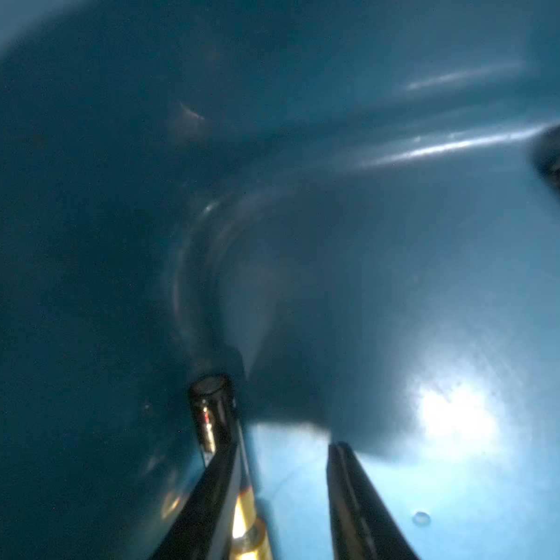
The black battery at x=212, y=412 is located 28 millimetres from the end effector's fingertips.
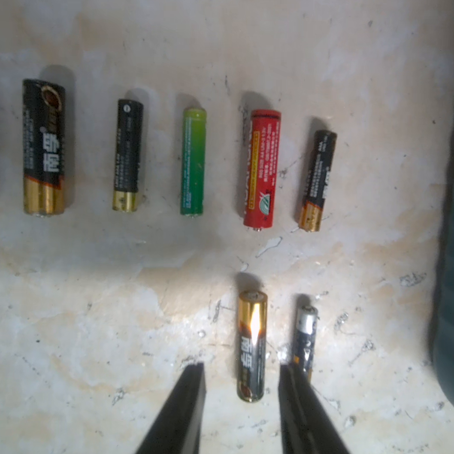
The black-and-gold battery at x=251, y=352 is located 40 millimetres from the end effector's fingertips.
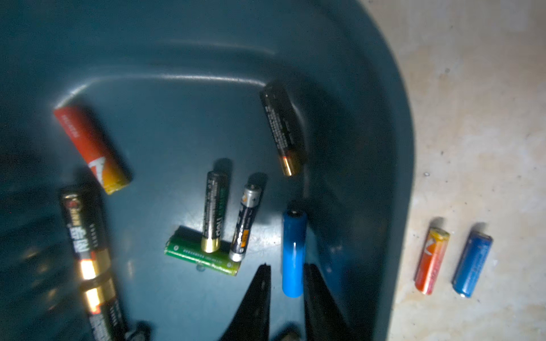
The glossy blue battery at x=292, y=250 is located 18 millimetres from the end effector's fingertips.
